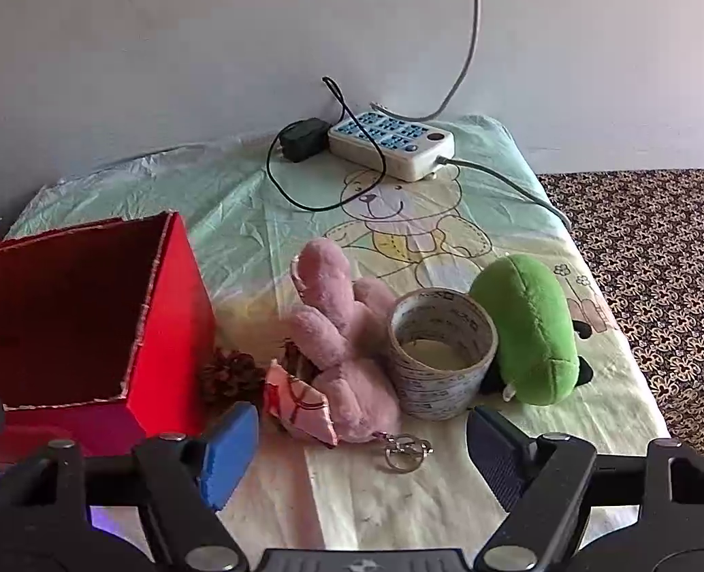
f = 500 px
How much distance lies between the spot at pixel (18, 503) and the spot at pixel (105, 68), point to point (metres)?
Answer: About 0.756 m.
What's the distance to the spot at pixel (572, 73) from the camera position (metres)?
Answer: I'd say 0.692 m.
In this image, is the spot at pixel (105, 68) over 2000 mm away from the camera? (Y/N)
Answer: N.
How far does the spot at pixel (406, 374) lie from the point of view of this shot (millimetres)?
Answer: Somewhere near 302 mm.
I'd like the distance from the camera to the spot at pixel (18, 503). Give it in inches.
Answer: Maybe 2.4 in.
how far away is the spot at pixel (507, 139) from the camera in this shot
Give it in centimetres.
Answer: Maybe 55.7 cm.
